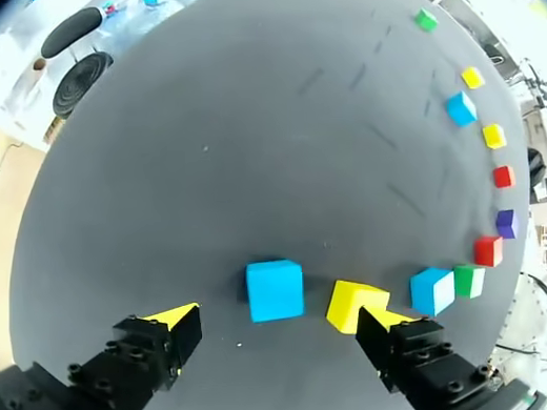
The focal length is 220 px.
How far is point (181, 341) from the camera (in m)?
0.079
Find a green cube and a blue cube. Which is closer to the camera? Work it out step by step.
Green cube: pixel (465, 273), depth ≈ 15.9 cm
Blue cube: pixel (274, 282), depth ≈ 11.7 cm
Compare the depths: 11.7 < 15.9
Closer to the camera: blue cube
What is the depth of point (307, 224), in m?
0.152
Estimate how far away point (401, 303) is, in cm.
16.3
